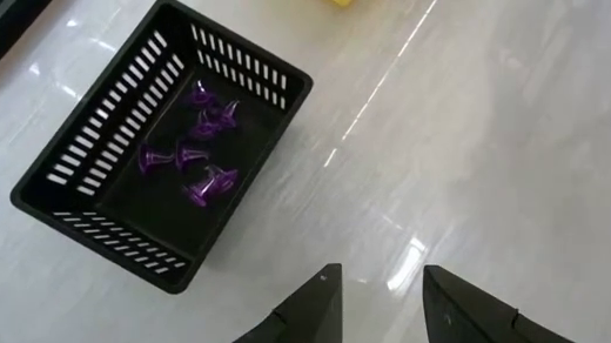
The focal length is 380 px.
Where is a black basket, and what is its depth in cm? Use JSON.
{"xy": [123, 210], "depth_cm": 26.5}
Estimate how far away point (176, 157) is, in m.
0.274
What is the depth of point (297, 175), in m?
0.286
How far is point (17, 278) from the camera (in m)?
0.257
